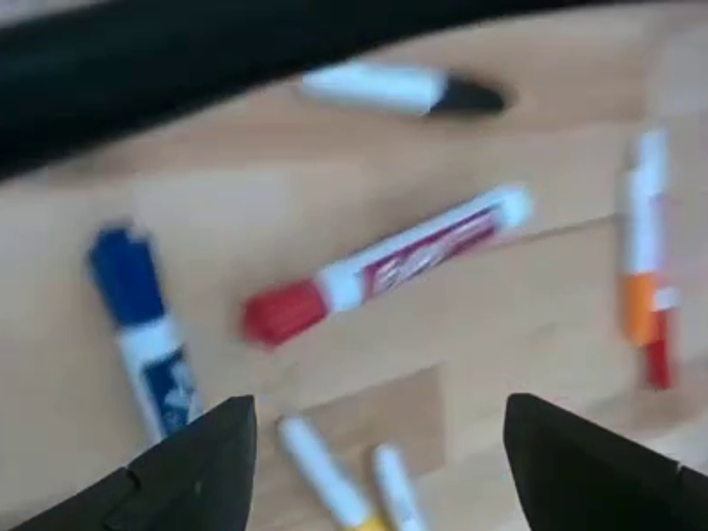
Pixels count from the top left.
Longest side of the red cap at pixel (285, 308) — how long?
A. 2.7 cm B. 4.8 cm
A
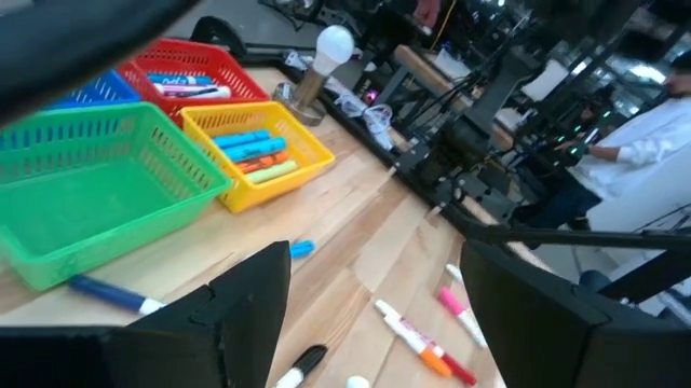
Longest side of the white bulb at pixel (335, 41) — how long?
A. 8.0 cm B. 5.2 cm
A
